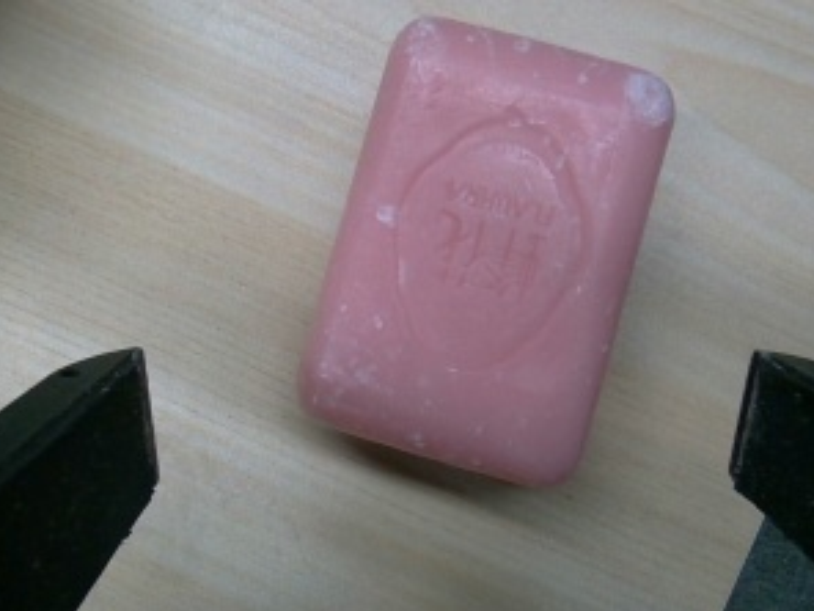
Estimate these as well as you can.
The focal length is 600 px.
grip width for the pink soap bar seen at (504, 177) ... 5 cm
